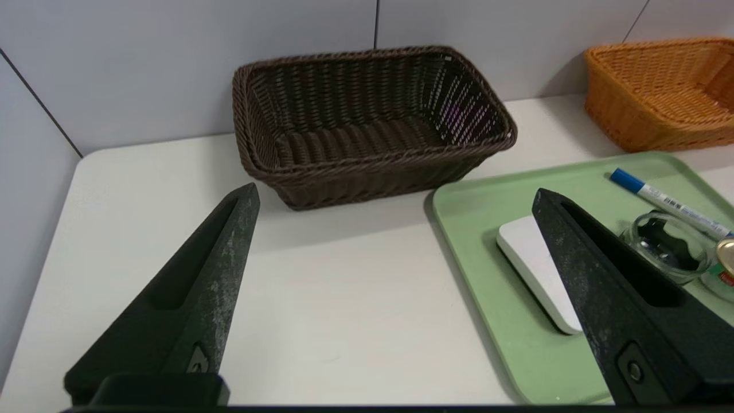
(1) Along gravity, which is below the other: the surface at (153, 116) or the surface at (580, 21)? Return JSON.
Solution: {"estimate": "surface at (153, 116)"}
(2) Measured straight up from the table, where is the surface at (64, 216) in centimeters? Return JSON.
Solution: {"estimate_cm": 0}
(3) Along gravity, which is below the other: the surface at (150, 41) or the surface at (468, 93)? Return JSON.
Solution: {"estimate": "surface at (468, 93)"}
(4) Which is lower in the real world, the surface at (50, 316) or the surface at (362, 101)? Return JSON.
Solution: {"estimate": "surface at (50, 316)"}
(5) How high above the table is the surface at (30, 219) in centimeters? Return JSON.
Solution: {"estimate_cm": 3}
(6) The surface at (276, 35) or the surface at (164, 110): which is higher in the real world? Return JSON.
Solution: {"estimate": "surface at (276, 35)"}
